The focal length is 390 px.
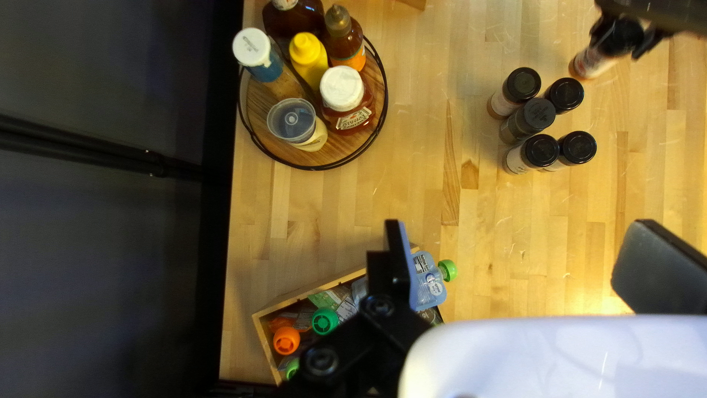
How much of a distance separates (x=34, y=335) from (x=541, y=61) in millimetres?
818

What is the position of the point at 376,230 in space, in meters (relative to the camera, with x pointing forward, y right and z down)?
(0.639, 0.041, 0.040)

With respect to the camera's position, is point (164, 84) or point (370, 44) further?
point (164, 84)

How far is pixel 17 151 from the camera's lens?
45.5 cm

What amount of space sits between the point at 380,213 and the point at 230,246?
0.864 ft

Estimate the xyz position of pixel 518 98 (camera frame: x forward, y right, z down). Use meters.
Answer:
(0.523, 0.226, -0.146)

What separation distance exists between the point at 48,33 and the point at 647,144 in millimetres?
871

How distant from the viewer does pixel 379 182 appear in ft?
2.104

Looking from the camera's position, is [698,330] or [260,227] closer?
[698,330]

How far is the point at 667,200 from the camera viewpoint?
23.60 inches

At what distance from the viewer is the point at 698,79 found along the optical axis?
1.971 ft

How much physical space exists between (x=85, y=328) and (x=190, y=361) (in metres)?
0.320

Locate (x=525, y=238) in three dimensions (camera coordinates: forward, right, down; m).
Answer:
(0.617, 0.278, 0.052)

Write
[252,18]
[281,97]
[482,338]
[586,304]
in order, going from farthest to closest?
[252,18], [586,304], [281,97], [482,338]

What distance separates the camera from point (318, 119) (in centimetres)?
54.1

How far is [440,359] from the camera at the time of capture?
74 mm

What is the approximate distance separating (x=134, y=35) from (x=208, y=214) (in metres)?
0.382

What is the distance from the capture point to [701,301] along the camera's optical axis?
11.2 centimetres

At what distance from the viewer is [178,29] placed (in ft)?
2.516

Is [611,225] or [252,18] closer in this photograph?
[611,225]

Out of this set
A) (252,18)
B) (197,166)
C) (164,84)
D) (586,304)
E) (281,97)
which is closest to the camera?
(281,97)

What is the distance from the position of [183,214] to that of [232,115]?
0.282 m

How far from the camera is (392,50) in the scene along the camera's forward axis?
0.645m
